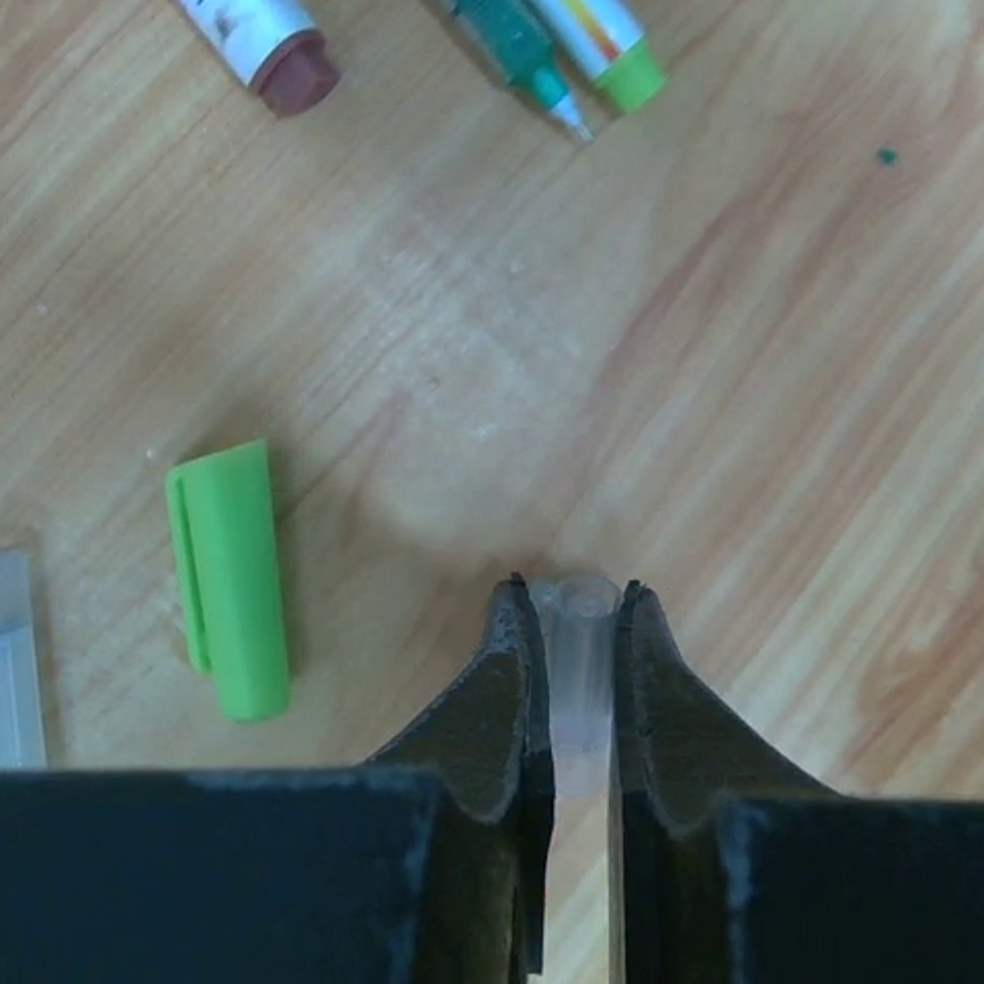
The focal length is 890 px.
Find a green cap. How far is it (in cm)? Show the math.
Position in the image: (214, 486)
Opposite edges: (214, 455), (247, 719)
Span in pixels = sqrt((247 - 214)^2 + (719 - 455)^2) = 266 px
Physical span ≈ 4.0 cm
Distance from the camera = focal length * physical span / span in pixels = 890 * 4.0 / 266 = 13.4 cm
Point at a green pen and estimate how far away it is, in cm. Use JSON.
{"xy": [517, 52], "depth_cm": 13.3}
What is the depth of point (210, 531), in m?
0.126
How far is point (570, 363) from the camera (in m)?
0.151
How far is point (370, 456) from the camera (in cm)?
14.2
